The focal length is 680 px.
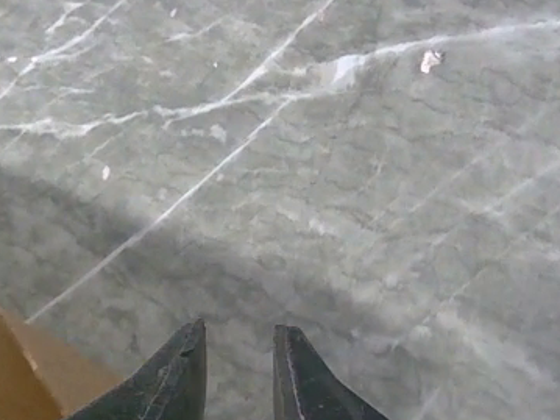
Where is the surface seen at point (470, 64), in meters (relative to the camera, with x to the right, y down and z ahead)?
(0.068, -0.052, 0.248)

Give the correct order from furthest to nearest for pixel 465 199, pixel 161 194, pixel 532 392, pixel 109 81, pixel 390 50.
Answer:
pixel 109 81 → pixel 161 194 → pixel 390 50 → pixel 465 199 → pixel 532 392

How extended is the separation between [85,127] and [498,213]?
0.18m

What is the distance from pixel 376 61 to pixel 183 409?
183 mm

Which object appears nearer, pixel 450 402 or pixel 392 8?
pixel 450 402

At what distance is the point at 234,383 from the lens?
0.25 meters

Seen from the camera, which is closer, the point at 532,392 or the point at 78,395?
the point at 78,395

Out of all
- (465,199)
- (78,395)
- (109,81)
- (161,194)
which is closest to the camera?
(78,395)

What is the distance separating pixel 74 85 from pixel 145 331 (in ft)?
0.39

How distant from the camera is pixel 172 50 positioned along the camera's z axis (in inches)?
11.60

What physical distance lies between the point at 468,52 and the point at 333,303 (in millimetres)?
103

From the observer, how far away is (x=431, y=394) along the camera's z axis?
22.6 centimetres

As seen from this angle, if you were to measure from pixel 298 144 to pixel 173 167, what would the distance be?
2.15 inches

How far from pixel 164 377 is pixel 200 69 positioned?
0.20 meters

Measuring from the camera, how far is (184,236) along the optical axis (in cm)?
27.2

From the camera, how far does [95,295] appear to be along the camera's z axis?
28.0cm

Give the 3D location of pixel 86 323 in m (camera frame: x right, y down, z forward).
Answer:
(-0.081, 0.048, 0.279)

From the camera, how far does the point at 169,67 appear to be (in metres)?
0.29

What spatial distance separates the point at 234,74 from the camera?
281 millimetres

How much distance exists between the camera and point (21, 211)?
304mm

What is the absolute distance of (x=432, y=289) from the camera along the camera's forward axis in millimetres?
234

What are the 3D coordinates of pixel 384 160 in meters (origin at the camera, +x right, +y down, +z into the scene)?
(0.038, -0.018, 0.251)
